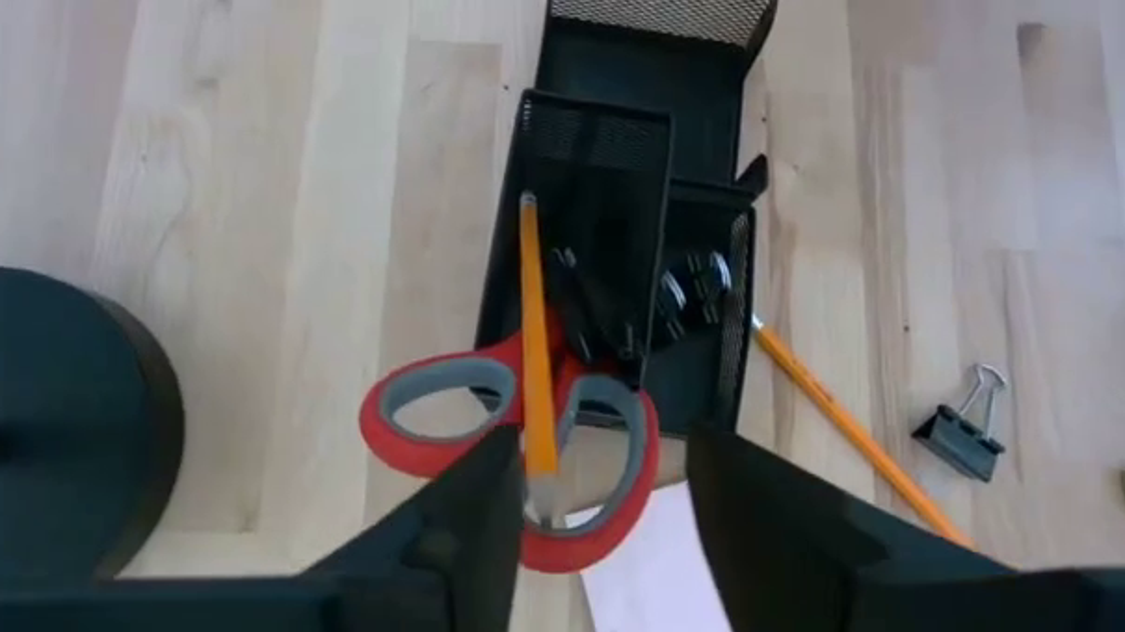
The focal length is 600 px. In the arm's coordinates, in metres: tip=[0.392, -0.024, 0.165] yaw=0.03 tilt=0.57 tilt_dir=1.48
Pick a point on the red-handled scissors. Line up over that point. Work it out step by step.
Red-handled scissors: at (562, 551)
Where the gripper would land: (541, 458)
Offset right in the image ≈ -0.006 m, ignoring height (the point only appears right of the landing spot because of the viewpoint)
Offset up in the image ≈ -0.022 m
Image right, in the arm's axes = (cos(yaw), sin(yaw)) = (cos(0.03), sin(0.03)) = (1.000, 0.030)
Image up, in the arm's axes = (-sin(yaw), cos(yaw)) = (-0.030, 1.000)
Move = offset right × image right + offset up × image up = -0.006 × (1.000, 0.030) + (-0.022) × (-0.030, 1.000) = (-0.005, -0.022) m
Goal = tip + move = (0.392, -0.024) + (-0.005, -0.022) = (0.387, -0.046) m
Distance to move = √((-0.005)² + (-0.022)²) = 0.023 m
Lined up to begin with (within 0.02 m)? 0.023 ≥ 0.02, so no
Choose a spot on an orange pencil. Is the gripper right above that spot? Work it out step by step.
Orange pencil: at (871, 450)
Where the gripper would land: (541, 458)
Offset right in the image ≈ 0.151 m
Offset up in the image ≈ 0.002 m
Image right, in the arm's axes = (cos(yaw), sin(yaw)) = (cos(0.03), sin(0.03)) = (1.000, 0.030)
Image up, in the arm's axes = (-sin(yaw), cos(yaw)) = (-0.030, 1.000)
Move = offset right × image right + offset up × image up = 0.151 × (1.000, 0.030) + 0.002 × (-0.030, 1.000) = (0.151, 0.007) m
Goal = tip + move = (0.392, -0.024) + (0.151, 0.007) = (0.543, -0.017) m
Distance to move = √(0.151² + 0.007²) = 0.151 m
Lined up (within 0.02 m)? 0.151 ≥ 0.02, so no
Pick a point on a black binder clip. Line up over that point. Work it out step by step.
Black binder clip: at (954, 439)
Where the gripper would land: (541, 458)
Offset right in the image ≈ 0.188 m
Offset up in the image ≈ 0.006 m
Image right, in the arm's axes = (cos(yaw), sin(yaw)) = (cos(0.03), sin(0.03)) = (1.000, 0.030)
Image up, in the arm's axes = (-sin(yaw), cos(yaw)) = (-0.030, 1.000)
Move = offset right × image right + offset up × image up = 0.188 × (1.000, 0.030) + 0.006 × (-0.030, 1.000) = (0.188, 0.012) m
Goal = tip + move = (0.392, -0.024) + (0.188, 0.012) = (0.580, -0.012) m
Distance to move = √(0.188² + 0.012²) = 0.188 m
Lined up to begin with (within 0.02 m)? 0.188 ≥ 0.02, so no
